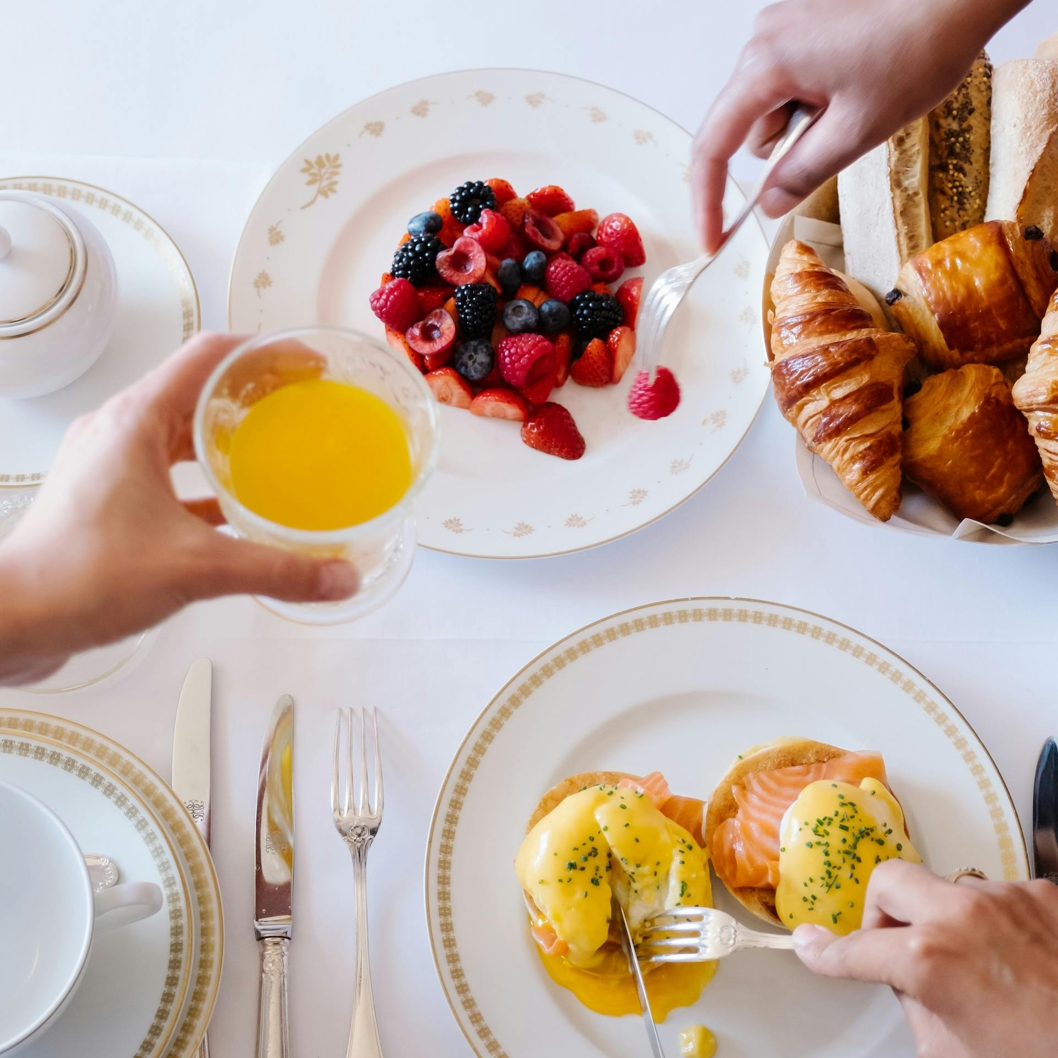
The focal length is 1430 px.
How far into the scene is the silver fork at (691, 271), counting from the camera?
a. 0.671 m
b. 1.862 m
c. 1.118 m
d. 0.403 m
a
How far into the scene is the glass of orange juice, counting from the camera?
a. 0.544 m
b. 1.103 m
a
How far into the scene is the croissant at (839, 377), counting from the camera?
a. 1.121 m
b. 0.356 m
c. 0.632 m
c
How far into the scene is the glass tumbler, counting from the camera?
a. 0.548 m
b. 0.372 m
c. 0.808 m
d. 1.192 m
a
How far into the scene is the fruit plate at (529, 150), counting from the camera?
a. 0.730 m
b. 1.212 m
a
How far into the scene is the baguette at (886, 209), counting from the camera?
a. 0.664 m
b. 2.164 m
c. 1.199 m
a
